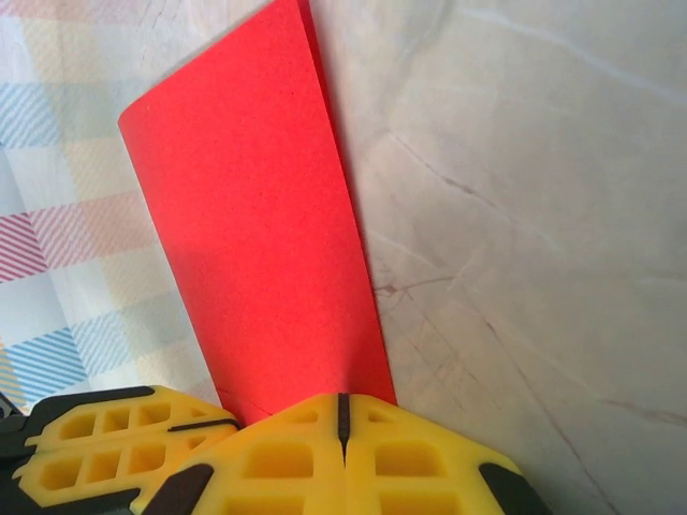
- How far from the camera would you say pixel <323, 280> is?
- 87 mm
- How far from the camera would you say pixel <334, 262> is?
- 83 mm
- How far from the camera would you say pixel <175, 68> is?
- 110 mm
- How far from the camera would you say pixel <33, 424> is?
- 140 mm
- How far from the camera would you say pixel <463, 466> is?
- 61 mm
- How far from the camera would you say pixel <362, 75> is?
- 65 mm
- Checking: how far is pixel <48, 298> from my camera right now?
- 592 mm
